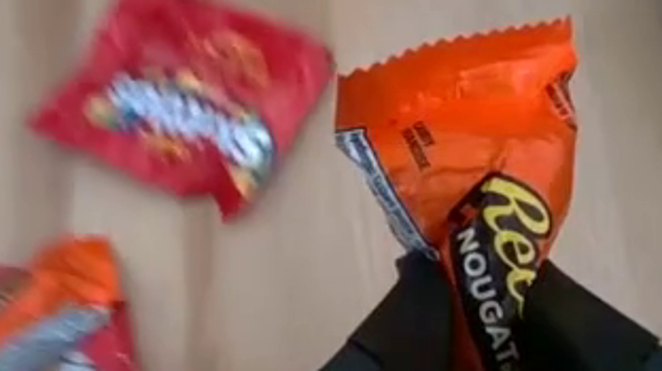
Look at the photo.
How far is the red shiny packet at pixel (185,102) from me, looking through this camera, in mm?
About 235 millimeters
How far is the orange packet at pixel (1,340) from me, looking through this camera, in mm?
About 202 millimeters
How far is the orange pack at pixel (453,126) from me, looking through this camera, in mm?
About 99 millimeters
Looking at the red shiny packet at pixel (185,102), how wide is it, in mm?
About 81 millimeters
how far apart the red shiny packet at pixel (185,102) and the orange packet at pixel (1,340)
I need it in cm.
About 9.2 centimeters
